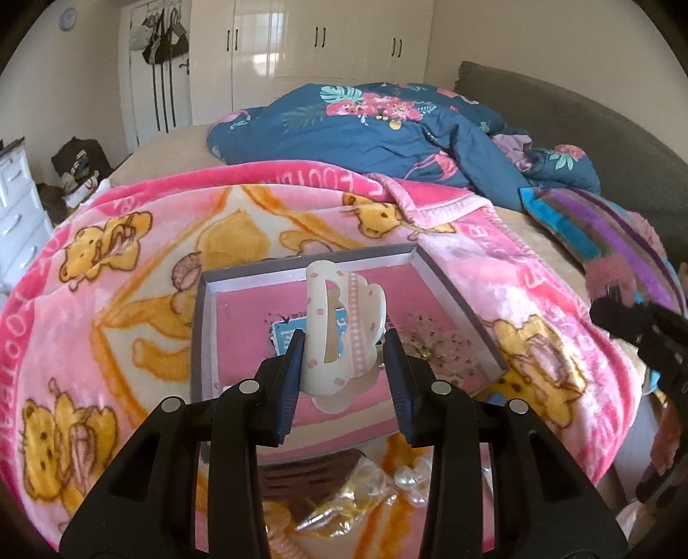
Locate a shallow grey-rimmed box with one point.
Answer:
[300, 261]

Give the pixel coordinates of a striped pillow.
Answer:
(602,232)

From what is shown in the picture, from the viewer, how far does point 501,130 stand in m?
0.995

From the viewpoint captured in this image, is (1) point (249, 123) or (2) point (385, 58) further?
(2) point (385, 58)

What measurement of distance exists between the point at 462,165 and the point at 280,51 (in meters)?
2.231

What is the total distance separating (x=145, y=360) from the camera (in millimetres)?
226

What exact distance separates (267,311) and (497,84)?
211.0 cm

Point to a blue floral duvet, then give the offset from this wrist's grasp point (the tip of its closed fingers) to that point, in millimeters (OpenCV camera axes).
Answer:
(365, 124), offset (47, -355, 373)

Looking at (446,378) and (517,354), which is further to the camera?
(517,354)

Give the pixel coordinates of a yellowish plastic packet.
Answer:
(357, 495)

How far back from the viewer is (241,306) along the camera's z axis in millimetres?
307

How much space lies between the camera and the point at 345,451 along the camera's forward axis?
186mm

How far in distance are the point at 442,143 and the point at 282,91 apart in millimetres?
2150

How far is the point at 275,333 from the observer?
284 millimetres

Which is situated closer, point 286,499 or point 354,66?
point 286,499

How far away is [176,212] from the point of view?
0.432m

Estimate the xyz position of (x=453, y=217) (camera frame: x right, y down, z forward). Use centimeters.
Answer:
(22.2, -11.5, 49.7)

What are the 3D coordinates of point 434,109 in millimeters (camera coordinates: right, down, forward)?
(215, -392, 515)

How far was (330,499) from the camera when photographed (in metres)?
0.144

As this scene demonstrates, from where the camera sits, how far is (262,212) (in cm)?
46.5

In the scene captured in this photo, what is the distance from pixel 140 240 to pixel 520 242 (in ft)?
2.504

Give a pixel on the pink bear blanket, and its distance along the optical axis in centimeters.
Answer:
(128, 267), 32.2 centimeters
